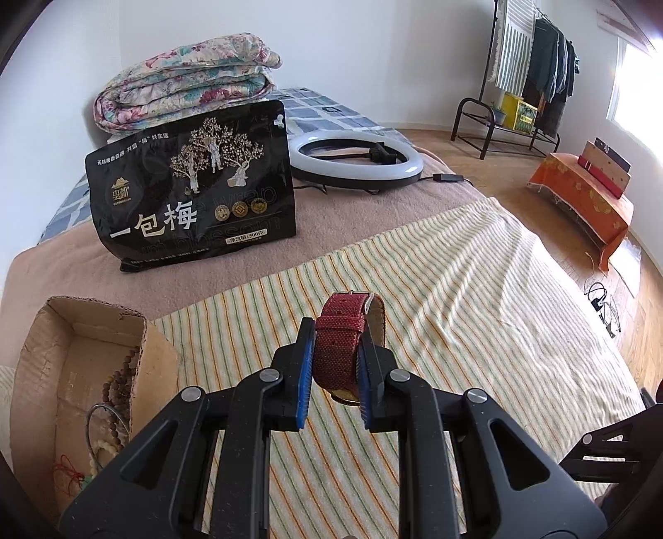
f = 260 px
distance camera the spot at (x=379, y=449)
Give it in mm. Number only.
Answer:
143
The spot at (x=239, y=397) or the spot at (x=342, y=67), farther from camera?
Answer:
spot at (x=342, y=67)
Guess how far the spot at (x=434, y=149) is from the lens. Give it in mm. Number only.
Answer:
1427
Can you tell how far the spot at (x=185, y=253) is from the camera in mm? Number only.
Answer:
251
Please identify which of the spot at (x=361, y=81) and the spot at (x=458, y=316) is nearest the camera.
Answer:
spot at (x=458, y=316)
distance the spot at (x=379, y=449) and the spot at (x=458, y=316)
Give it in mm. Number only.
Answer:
146
